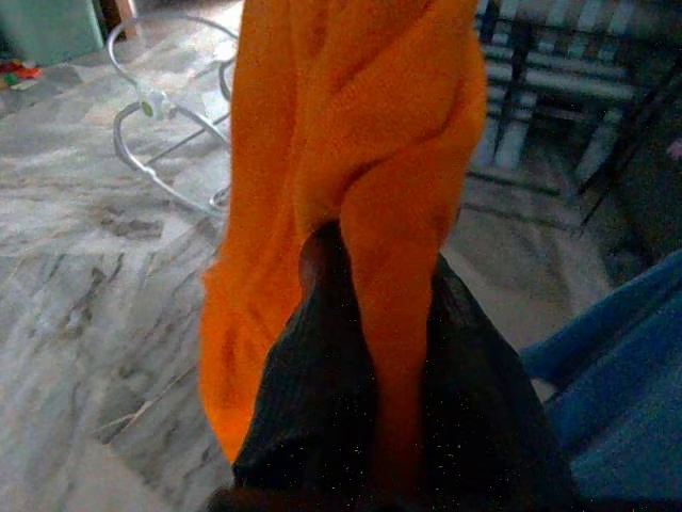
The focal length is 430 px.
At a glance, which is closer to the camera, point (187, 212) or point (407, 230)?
point (407, 230)

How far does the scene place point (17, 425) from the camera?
0.775m

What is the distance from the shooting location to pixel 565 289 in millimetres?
1049

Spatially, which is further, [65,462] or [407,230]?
[65,462]

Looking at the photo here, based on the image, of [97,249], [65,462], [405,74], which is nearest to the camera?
[405,74]

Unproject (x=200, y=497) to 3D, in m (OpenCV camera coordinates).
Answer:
(-0.233, 0.409, 0.713)

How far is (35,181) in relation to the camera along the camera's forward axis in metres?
1.220

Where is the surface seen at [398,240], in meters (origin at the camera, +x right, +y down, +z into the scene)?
(0.008, -0.001, 0.062)

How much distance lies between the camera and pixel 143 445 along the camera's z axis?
0.764 meters

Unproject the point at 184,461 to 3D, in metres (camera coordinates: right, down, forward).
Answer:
(-0.272, 0.367, 0.750)

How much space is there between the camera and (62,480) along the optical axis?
719 millimetres

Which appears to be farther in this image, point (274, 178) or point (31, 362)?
point (31, 362)

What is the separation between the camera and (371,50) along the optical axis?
0.207 feet

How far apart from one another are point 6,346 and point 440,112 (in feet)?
3.575

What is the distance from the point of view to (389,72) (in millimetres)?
62

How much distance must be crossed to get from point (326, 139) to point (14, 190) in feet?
4.752

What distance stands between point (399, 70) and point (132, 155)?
1.435 m

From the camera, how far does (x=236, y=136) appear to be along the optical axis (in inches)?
4.37

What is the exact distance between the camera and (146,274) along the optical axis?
3.340 feet

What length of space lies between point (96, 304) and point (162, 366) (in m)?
0.232

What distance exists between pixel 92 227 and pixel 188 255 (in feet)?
0.908

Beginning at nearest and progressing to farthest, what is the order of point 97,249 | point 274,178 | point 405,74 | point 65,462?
point 405,74 → point 274,178 → point 65,462 → point 97,249

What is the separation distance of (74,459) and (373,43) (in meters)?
0.910
